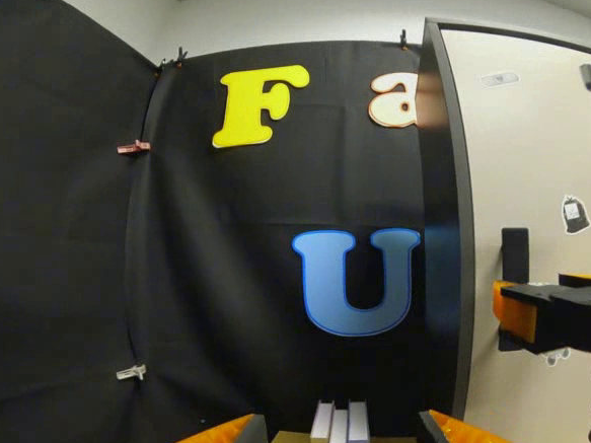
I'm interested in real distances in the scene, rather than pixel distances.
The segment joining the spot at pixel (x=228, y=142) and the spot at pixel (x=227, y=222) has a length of 25.8 centimeters.
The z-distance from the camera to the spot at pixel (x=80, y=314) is 63.5 centimeters.
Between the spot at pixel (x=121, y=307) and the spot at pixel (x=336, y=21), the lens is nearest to the spot at pixel (x=121, y=307).
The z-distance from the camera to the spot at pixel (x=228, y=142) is 88.4 centimeters.
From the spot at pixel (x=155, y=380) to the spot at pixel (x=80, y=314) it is 33.9 centimeters.
